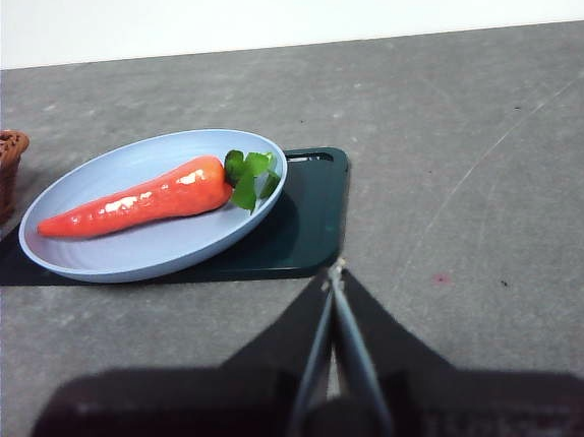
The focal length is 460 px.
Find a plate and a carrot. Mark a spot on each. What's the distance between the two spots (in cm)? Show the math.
Plate: at (153, 249), depth ≈ 32.8 cm
Carrot: at (193, 188), depth ≈ 33.5 cm
Difference across the image ≈ 5.1 cm
Depth difference = 33.5 - 32.8 = 0.7 cm
Distance = sqrt(difference across the image^2 + depth difference^2) = sqrt(5.1^2 + 0.7^2) = 5.1 cm
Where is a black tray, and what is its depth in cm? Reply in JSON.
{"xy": [297, 239], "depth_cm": 32.2}
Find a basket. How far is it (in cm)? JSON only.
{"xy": [14, 141], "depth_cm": 38.2}
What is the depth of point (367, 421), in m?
0.08
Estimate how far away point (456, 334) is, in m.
0.25
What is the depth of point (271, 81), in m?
0.61
